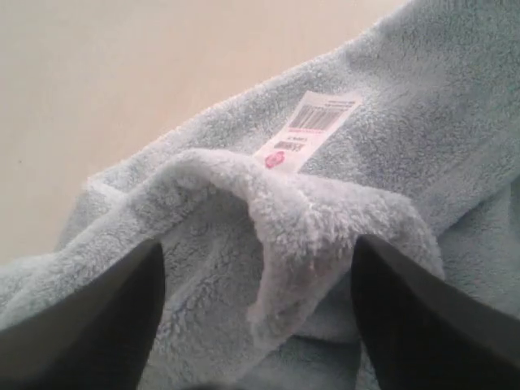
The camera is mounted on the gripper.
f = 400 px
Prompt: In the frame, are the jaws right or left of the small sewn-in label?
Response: left

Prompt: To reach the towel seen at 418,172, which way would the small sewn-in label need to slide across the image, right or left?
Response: right

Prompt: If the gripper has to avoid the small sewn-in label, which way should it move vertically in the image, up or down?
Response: down

